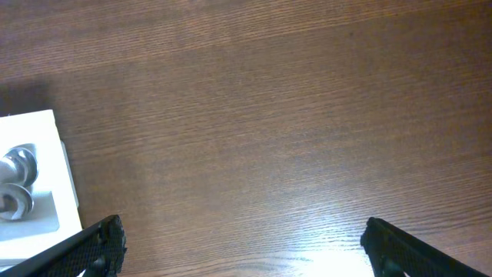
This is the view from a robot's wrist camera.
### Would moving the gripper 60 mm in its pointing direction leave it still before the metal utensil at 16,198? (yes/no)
Yes

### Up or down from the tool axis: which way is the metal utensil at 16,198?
Down

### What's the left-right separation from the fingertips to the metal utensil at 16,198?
Left: 229 mm

